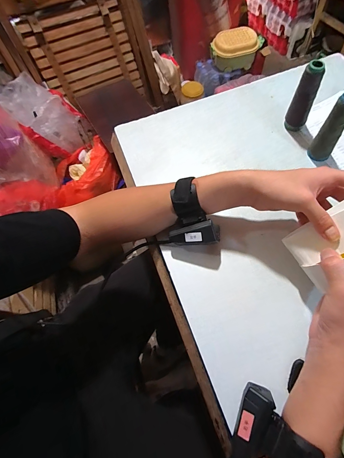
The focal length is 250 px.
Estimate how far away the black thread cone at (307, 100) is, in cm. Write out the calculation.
Endpoints: (318, 59), (290, 132)
True size ≈ 13.4 cm
Size in pixels = √((318 - 290)² + (132 - 59)²) = 78 px
Depth = focal length × true size / size in pixels = 250 × 13.4 / 78 = 42.9 cm
